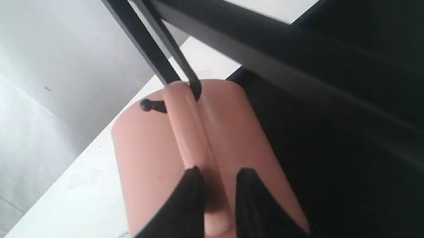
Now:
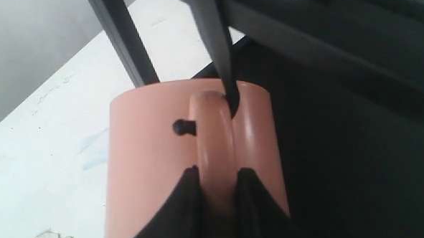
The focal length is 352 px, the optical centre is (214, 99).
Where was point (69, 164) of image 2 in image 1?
hidden
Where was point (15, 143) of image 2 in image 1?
[102, 158]
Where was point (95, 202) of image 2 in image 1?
hidden
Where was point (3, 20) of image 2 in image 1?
[90, 56]
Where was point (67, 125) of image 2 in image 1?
hidden
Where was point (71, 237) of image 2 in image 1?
out of view
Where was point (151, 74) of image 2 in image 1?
[171, 75]
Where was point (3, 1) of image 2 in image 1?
[88, 40]
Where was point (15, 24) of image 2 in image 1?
[99, 58]
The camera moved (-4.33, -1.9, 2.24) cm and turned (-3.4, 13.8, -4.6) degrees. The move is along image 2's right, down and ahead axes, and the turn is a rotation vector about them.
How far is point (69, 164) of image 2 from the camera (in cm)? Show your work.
Match in image 1: hidden, so can't triangulate
Depth by eye ≈ 47.4 cm
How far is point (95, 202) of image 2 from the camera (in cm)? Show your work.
Match in image 1: hidden, so can't triangulate
Depth by eye ≈ 43.0 cm
